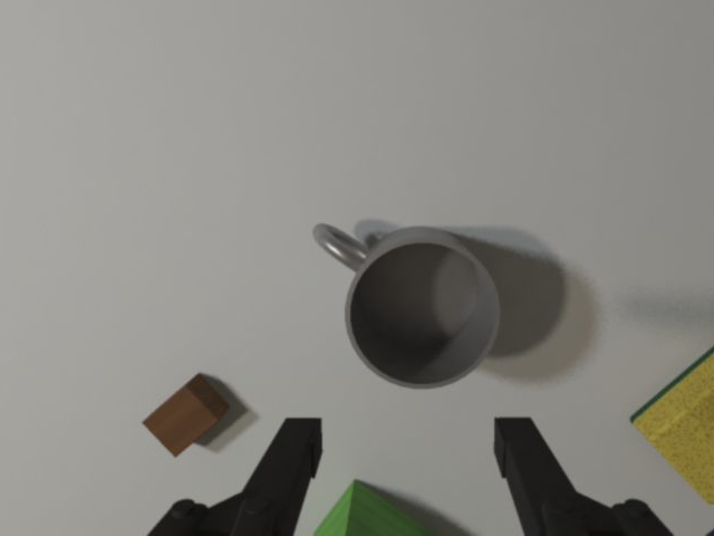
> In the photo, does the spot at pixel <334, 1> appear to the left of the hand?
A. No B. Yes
B
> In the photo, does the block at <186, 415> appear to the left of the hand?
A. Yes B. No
A
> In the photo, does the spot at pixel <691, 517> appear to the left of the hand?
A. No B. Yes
A
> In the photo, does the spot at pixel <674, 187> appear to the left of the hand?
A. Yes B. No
B
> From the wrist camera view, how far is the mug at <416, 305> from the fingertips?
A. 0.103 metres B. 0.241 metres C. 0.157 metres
B
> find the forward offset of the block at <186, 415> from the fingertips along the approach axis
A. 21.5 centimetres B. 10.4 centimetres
A
